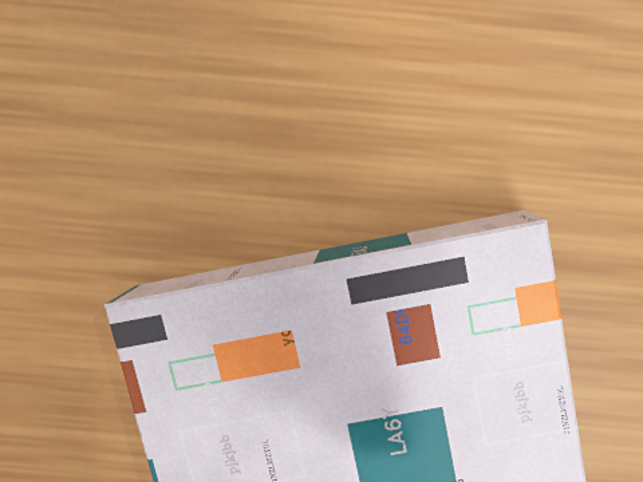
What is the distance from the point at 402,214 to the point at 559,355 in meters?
0.054

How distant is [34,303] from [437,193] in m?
0.119

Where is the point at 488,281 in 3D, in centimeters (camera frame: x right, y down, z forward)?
(4.1, 1.0, 14.1)

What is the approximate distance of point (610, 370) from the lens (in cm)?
16.4

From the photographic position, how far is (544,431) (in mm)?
146

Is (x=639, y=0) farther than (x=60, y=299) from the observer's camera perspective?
No

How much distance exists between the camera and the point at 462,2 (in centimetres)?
15.1

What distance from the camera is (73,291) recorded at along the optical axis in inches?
6.79

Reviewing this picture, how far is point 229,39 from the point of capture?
158 mm

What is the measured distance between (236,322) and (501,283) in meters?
0.066

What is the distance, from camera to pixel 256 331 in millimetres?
148

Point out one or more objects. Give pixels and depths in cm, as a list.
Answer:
- box [359, 363]: 14.7 cm

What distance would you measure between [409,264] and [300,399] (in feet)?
0.145

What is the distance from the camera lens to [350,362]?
0.147 meters

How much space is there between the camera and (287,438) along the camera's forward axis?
0.497 ft

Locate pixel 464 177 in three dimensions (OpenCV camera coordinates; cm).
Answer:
(3.9, -1.7, 15.9)
